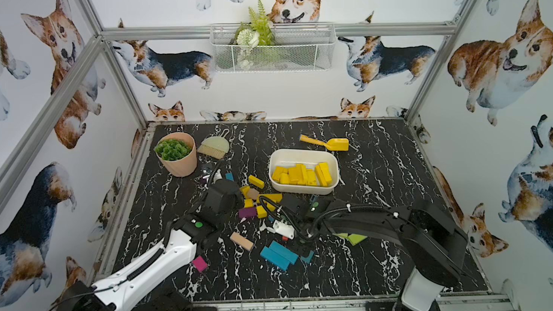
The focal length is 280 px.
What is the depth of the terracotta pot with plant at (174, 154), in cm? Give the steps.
Endpoints: (174, 132), (174, 175)
Real span ≈ 16.1 cm
Span in the image = 175 − 132 = 43 px
Depth = focal length × real span / span in the image = 280 × 16.1 / 43 = 104.8 cm
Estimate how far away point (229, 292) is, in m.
0.804
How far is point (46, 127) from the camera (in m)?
0.672
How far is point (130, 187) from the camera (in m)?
1.058
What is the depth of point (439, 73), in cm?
106.3
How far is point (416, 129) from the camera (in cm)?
125.8
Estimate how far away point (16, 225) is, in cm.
60.4
